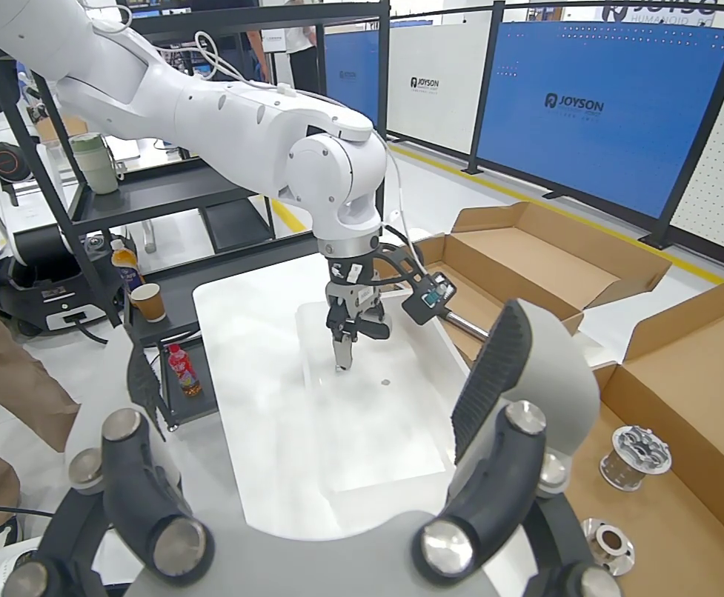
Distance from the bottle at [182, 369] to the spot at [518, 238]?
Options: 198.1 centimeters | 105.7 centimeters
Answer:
105.7 centimeters
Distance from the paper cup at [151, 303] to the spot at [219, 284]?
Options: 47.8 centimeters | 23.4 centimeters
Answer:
47.8 centimeters
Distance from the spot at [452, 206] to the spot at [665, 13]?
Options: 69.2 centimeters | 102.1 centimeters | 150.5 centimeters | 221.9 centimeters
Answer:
150.5 centimeters
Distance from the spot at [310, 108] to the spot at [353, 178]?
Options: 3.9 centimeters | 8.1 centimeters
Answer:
8.1 centimeters
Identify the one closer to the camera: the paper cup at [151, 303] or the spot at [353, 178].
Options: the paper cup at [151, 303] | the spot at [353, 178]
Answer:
the spot at [353, 178]
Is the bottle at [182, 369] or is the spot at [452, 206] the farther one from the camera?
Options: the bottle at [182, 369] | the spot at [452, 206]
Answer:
the spot at [452, 206]
